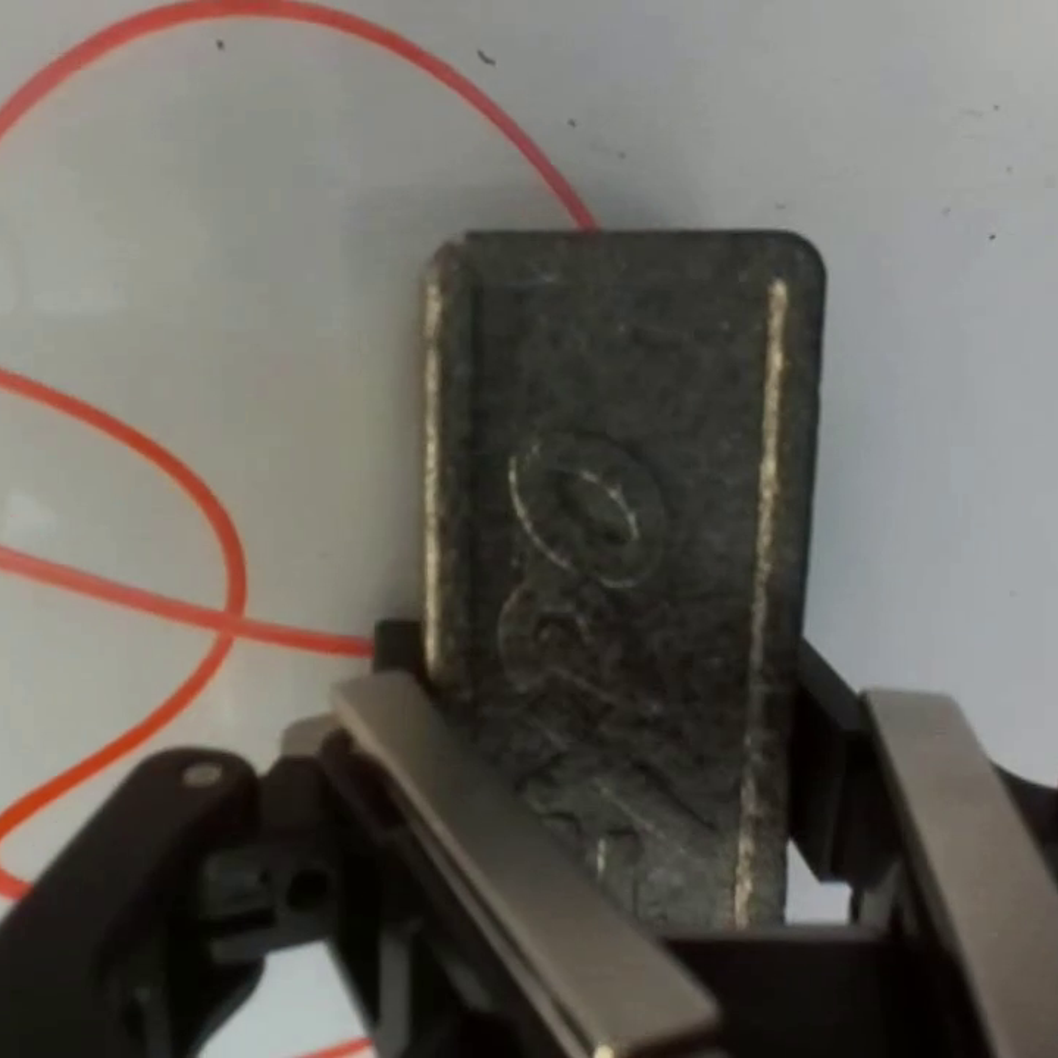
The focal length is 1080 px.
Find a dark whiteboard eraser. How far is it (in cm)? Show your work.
Location: (620, 443)
Opposite edges: (423, 573), (804, 580)
Size in the image = sqrt((804 - 423)**2 + (580 - 573)**2) = 381 px
Actual size ~ 4.8 cm
Distance from the camera = focal length * actual size / size in the image = 1080 * 4.8 / 381 = 13.6 cm
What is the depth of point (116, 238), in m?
0.15
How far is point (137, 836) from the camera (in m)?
0.10
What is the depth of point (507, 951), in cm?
8.4
